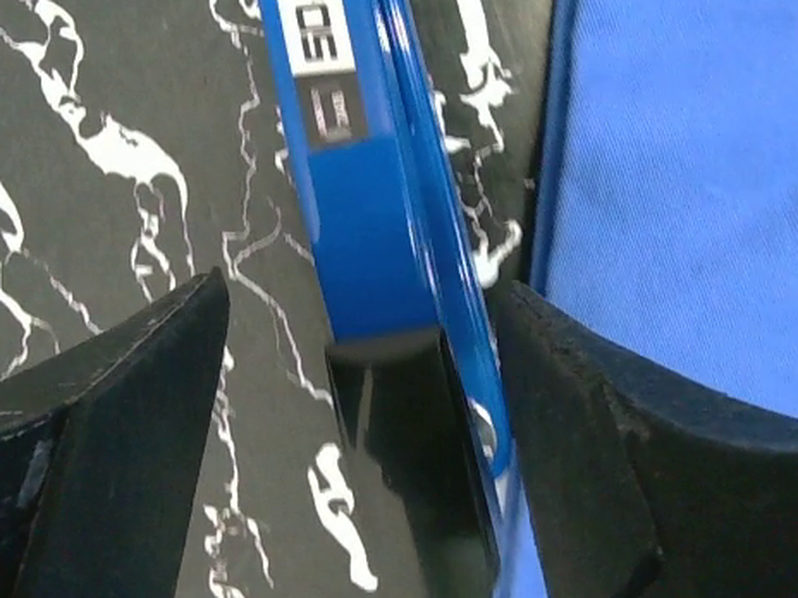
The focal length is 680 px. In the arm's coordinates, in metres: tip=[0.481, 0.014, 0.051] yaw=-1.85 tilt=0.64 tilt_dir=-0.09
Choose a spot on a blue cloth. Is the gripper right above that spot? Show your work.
Blue cloth: at (731, 229)
Spot straight below the gripper: (357, 294)
Offset right in the image ≈ 0.086 m
Offset up in the image ≈ 0.011 m
Image right, in the arm's axes = (cos(yaw), sin(yaw)) = (cos(-1.85), sin(-1.85)) = (-0.276, -0.961)
Image up, in the arm's axes = (-sin(yaw), cos(yaw)) = (0.961, -0.276)
Move = offset right × image right + offset up × image up = 0.086 × (-0.276, -0.961) + 0.011 × (0.961, -0.276) = (-0.013, -0.086) m
Goal = tip + move = (0.481, 0.014) + (-0.013, -0.086) = (0.468, -0.072) m
Length of the move = √((-0.013)² + (-0.086)²) = 0.087 m
Lined up (within 0.02 m)? 0.087 ≥ 0.02, so no
